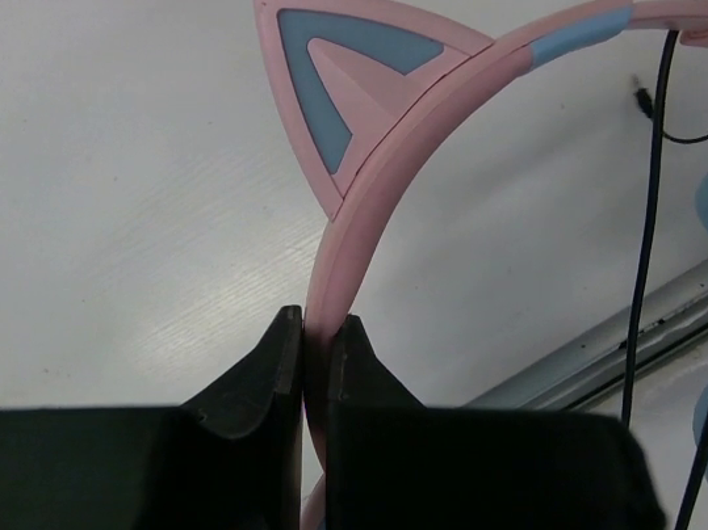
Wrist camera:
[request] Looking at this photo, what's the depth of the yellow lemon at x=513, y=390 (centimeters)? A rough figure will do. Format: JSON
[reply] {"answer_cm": null}
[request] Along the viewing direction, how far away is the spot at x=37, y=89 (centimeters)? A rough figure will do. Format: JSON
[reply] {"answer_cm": 36}
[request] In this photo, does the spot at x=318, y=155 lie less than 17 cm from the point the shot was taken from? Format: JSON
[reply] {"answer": true}
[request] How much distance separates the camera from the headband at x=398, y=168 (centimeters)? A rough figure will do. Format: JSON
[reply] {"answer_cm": 11}
